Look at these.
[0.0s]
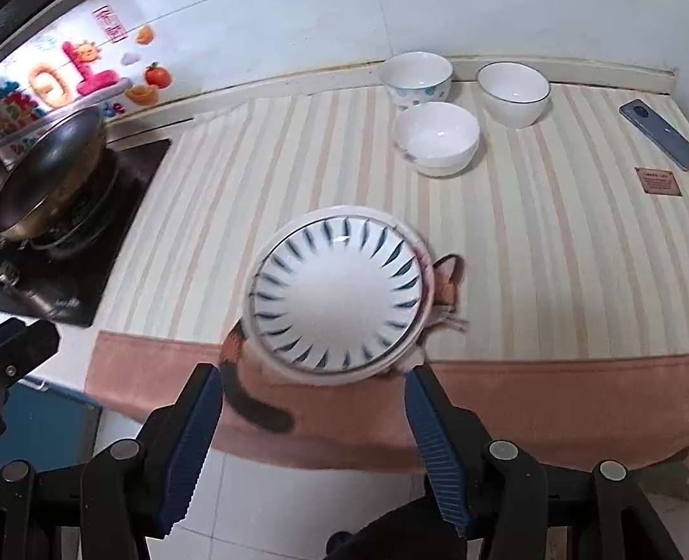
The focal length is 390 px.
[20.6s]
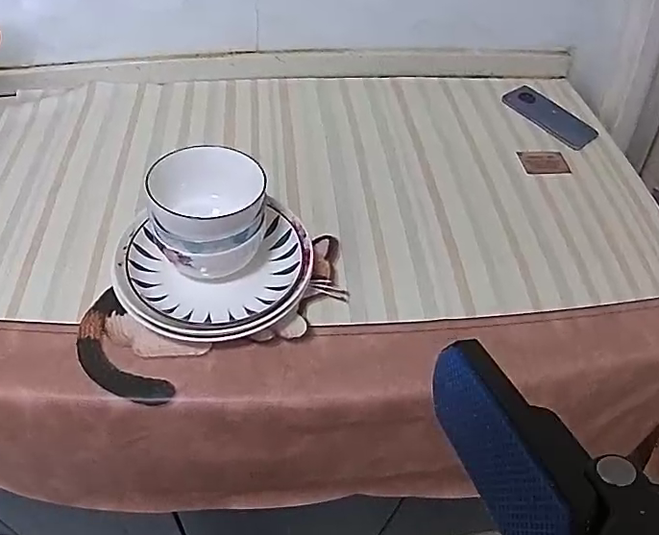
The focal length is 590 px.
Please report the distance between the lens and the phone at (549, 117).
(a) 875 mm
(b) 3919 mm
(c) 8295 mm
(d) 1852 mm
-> (a) 875 mm
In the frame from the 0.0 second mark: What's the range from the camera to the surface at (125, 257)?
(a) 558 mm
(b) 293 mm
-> (a) 558 mm
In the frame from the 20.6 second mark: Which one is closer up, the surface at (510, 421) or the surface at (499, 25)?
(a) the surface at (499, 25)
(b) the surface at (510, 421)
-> (b) the surface at (510, 421)
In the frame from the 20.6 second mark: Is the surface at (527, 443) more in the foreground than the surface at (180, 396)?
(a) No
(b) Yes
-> (b) Yes
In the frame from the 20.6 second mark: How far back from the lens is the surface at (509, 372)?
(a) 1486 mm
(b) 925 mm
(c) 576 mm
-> (c) 576 mm
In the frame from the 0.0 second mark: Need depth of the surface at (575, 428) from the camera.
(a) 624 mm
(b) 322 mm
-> (b) 322 mm
